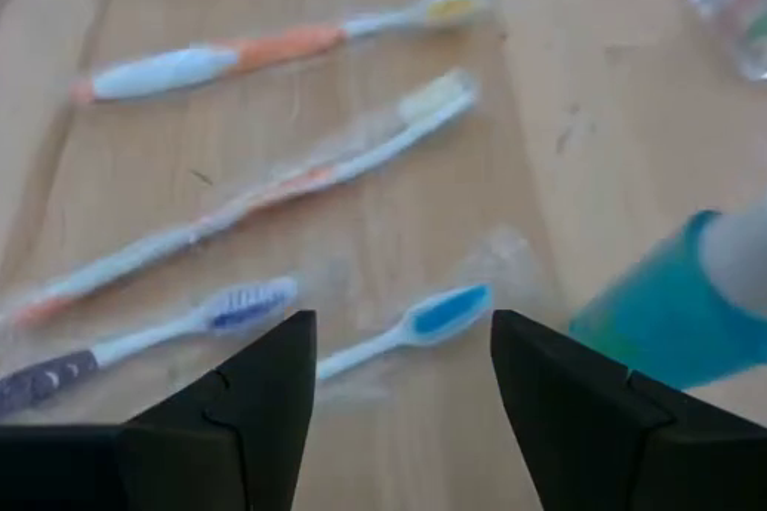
Prompt: If I rotate the picture 90 degrees clockwise, is the gripper below or above the small teal bottle at pixel 689,307?
Response: above

Prompt: After turning the image 90 degrees clockwise, is the blue-headed toothbrush at pixel 403,329 above or below the small teal bottle at pixel 689,307?
Response: above

